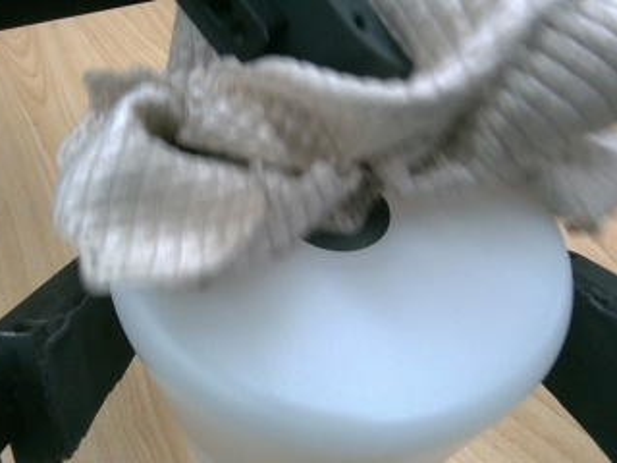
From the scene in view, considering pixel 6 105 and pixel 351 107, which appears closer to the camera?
pixel 351 107

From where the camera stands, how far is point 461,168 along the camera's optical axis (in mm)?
69

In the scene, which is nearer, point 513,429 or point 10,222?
point 513,429

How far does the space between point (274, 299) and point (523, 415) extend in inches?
6.35

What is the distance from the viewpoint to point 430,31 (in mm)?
72

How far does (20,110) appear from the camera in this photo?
28.8 cm

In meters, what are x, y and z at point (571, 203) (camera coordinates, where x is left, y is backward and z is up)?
(-0.048, -0.079, 0.005)

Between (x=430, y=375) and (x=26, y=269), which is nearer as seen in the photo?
(x=430, y=375)

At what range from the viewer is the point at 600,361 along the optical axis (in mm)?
69

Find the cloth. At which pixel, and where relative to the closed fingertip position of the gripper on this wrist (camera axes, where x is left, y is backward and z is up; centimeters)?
(265, 145), offset (1.0, 4.2, 2.1)

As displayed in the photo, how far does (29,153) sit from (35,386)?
0.257 meters

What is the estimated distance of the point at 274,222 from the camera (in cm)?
6.0

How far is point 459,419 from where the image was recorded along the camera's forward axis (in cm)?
5.3

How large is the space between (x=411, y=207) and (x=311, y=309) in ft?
0.083

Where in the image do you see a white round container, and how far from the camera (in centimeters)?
[361, 326], 5.7 centimeters

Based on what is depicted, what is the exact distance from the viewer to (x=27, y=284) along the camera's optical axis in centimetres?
19.7

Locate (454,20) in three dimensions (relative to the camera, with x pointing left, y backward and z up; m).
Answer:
(-0.024, -0.070, 0.035)

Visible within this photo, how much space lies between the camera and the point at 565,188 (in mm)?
78

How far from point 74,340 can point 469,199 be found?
0.068 metres
